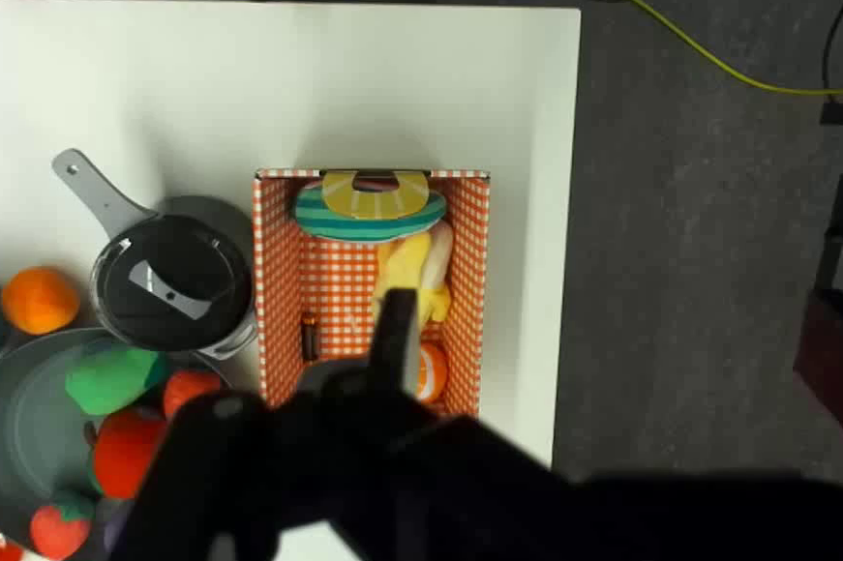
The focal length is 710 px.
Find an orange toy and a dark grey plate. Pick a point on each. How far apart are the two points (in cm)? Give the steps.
Orange toy: at (39, 300), depth ≈ 58.1 cm
Dark grey plate: at (22, 448), depth ≈ 65.1 cm
Difference across the image ≈ 15.4 cm
Depth difference = 65.1 − 58.1 = 7.0 cm
Distance = √(difference across the image² + depth difference²) = √(15.4² + 7.0²) = 16.9 cm
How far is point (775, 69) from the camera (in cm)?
155.2
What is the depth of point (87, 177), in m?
0.528
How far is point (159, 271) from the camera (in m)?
0.535
